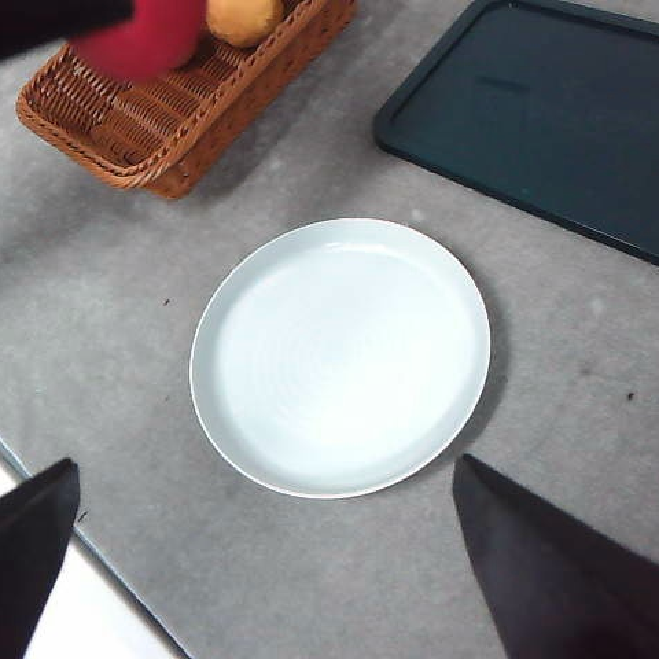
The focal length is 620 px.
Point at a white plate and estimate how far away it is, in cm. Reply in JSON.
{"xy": [243, 413], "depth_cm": 39.2}
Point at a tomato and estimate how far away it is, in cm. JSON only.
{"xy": [147, 33], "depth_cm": 27.0}
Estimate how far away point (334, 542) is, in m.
0.34
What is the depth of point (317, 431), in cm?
37.1
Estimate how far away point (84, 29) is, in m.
0.25
